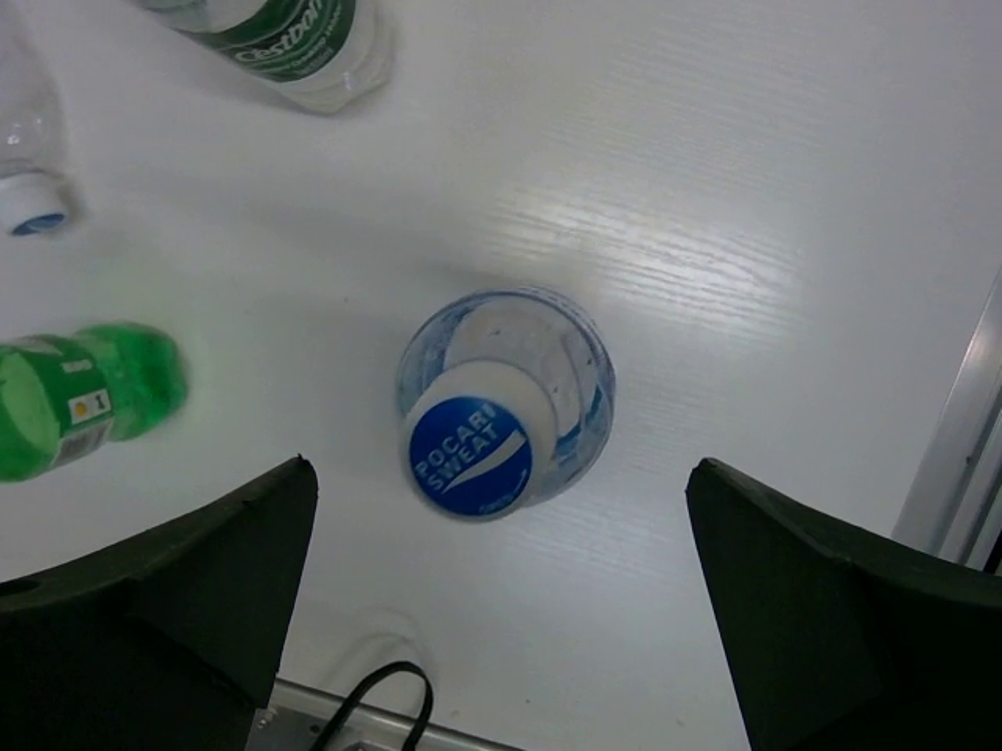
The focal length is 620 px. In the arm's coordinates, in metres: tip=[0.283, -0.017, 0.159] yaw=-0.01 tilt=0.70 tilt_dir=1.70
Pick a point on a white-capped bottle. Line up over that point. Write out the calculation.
White-capped bottle: at (33, 207)
Spot straight below the gripper: (500, 472)
Offset right in the picture ≈ -0.249 m
Offset up in the picture ≈ 0.083 m
Picture right, in the arm's axes = (cos(yaw), sin(yaw)) = (cos(-0.01), sin(-0.01)) = (1.000, -0.010)
Picture up, in the arm's axes = (-sin(yaw), cos(yaw)) = (0.010, 1.000)
Move = offset right × picture right + offset up × picture up = -0.249 × (1.000, -0.010) + 0.083 × (0.010, 1.000) = (-0.248, 0.085) m
Goal = tip + move = (0.283, -0.017) + (-0.248, 0.085) = (0.035, 0.068) m
Distance to move = √((-0.248)² + 0.085²) = 0.262 m
Lined up before moving (within 0.02 m)? 0.262 ≥ 0.02, so no
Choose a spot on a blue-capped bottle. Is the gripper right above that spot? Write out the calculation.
Blue-capped bottle: at (506, 379)
Spot straight below the gripper: (500, 472)
Offset right in the picture ≈ 0.004 m
Offset up in the picture ≈ 0.026 m
Picture right, in the arm's axes = (cos(yaw), sin(yaw)) = (cos(-0.01), sin(-0.01)) = (1.000, -0.010)
Picture up, in the arm's axes = (-sin(yaw), cos(yaw)) = (0.010, 1.000)
Move = offset right × picture right + offset up × picture up = 0.004 × (1.000, -0.010) + 0.026 × (0.010, 1.000) = (0.004, 0.026) m
Goal = tip + move = (0.283, -0.017) + (0.004, 0.026) = (0.287, 0.009) m
Distance to move = √(0.004² + 0.026²) = 0.026 m
Lined up (within 0.02 m)? 0.026 ≥ 0.02, so no
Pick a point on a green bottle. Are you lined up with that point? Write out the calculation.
Green bottle: at (102, 384)
Spot straight below the gripper: (500, 472)
Offset right in the picture ≈ -0.195 m
Offset up in the picture ≈ 0.001 m
Picture right, in the arm's axes = (cos(yaw), sin(yaw)) = (cos(-0.01), sin(-0.01)) = (1.000, -0.010)
Picture up, in the arm's axes = (-sin(yaw), cos(yaw)) = (0.010, 1.000)
Move = offset right × picture right + offset up × picture up = -0.195 × (1.000, -0.010) + 0.001 × (0.010, 1.000) = (-0.195, 0.003) m
Goal = tip + move = (0.283, -0.017) + (-0.195, 0.003) = (0.088, -0.014) m
Distance to move = √((-0.195)² + 0.003²) = 0.195 m
Lined up (within 0.02 m)? 0.195 ≥ 0.02, so no
